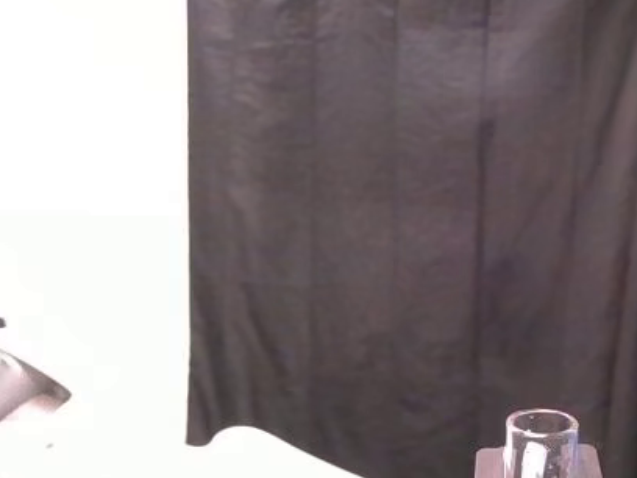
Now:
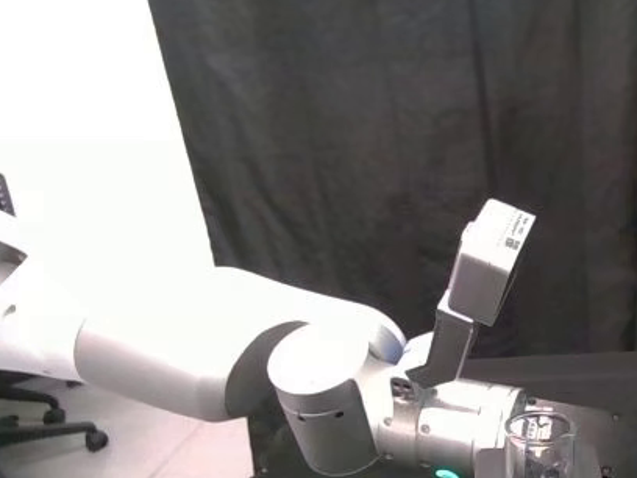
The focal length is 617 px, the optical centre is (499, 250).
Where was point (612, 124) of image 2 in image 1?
[594, 308]
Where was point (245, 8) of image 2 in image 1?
[276, 152]
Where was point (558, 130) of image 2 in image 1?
[543, 305]
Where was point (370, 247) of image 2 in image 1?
[347, 388]
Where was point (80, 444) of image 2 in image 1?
out of view
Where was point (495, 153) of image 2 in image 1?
[482, 317]
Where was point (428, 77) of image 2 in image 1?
[431, 239]
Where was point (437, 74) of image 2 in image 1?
[440, 238]
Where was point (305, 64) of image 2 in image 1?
[319, 209]
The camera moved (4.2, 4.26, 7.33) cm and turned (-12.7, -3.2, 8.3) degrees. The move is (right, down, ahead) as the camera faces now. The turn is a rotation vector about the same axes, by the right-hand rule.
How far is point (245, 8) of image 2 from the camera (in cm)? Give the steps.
In image 1: (276, 152)
Lens distortion: small
Without the rotation = (276, 152) rotated by (12.7, 3.2, -8.3) degrees = (281, 41)
Shift in x = 281 - 245 = 36 px
Pixels from centre = 281 - 499 = -218 px
Depth = (focal length * move right - pixels from centre * move ahead) / shift = (617 * 4.2 - (-218) * 7.33) / 36 = (2591.4 - (-1597.94)) / 36 = 4189.34 / 36 = 116.4 cm
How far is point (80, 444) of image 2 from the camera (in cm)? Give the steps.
In image 1: out of view, so can't triangulate
Estimated depth: about 192.1 cm
